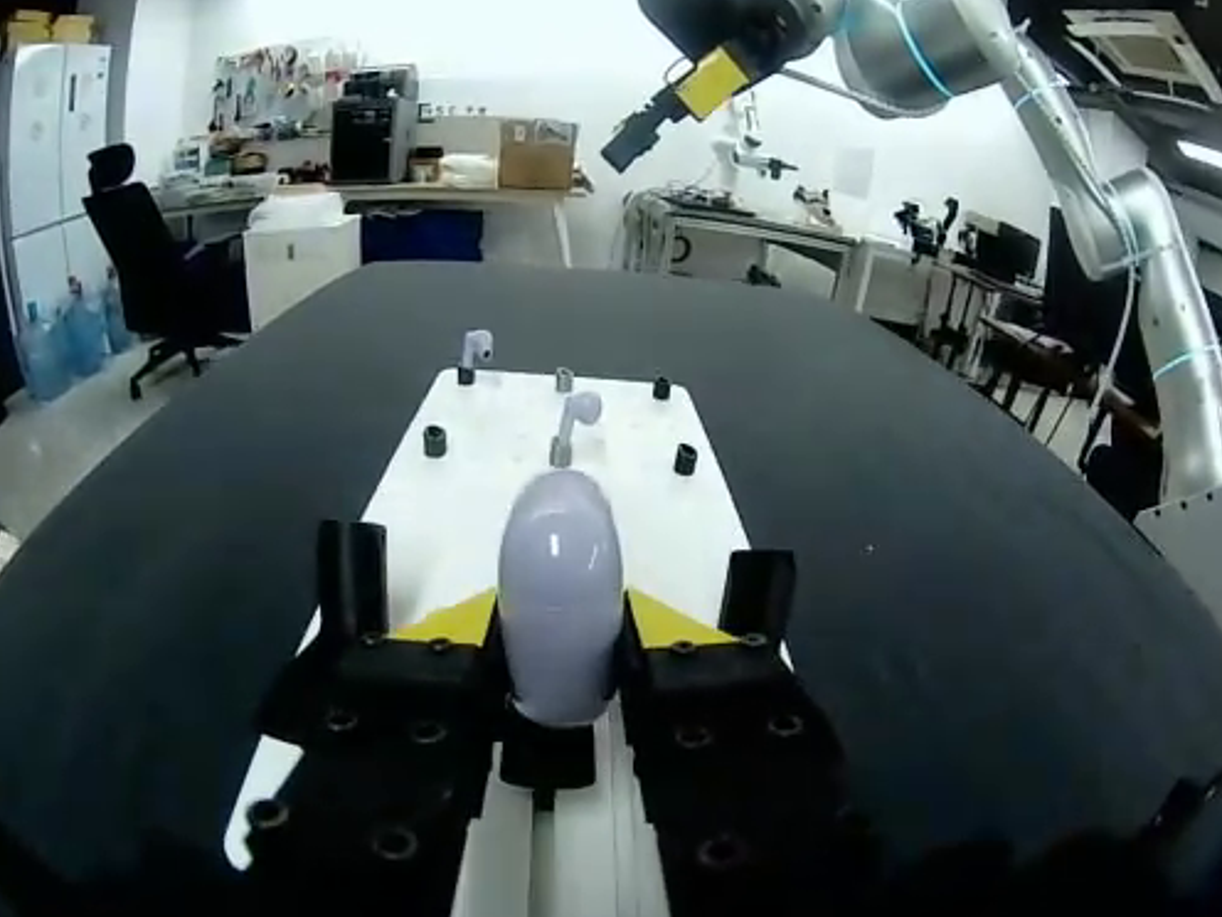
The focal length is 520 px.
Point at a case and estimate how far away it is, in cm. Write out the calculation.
Pixel: (562, 550)
Edges: (498, 597), (622, 597)
Apparent size = 622 − 498 = 124 px
Physical size ≈ 2.4 cm
Depth = focal length × physical size ÷ apparent size = 520 × 2.4 ÷ 124 = 10.1 cm
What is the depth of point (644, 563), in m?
0.190
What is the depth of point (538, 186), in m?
2.330
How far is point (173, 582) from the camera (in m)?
0.153
